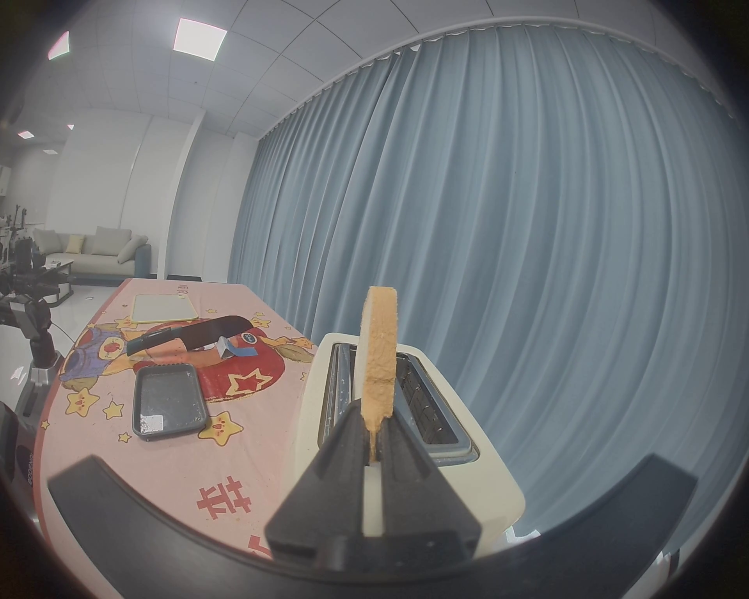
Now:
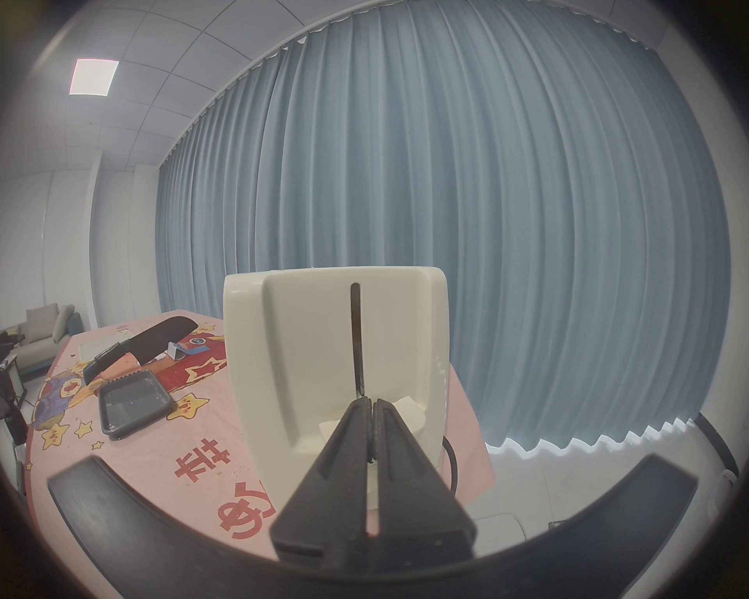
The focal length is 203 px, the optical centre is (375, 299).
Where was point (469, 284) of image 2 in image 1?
[535, 357]
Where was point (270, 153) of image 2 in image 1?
[366, 158]
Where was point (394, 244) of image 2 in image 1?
[471, 290]
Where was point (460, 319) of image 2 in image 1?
[512, 389]
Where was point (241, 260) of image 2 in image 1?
[314, 253]
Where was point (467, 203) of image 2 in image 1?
[561, 270]
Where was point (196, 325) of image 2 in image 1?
[251, 324]
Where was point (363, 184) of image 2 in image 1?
[455, 216]
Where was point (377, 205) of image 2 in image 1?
[464, 243]
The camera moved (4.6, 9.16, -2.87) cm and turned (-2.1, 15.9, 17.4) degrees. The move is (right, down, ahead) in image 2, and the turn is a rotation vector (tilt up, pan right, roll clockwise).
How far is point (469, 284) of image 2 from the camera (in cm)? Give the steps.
Match in image 1: (535, 357)
Lens distortion: too large to triangulate
Estimated depth ≈ 76.5 cm
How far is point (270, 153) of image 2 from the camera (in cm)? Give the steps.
Match in image 1: (366, 158)
Lens distortion: too large to triangulate
Estimated depth ≈ 99.4 cm
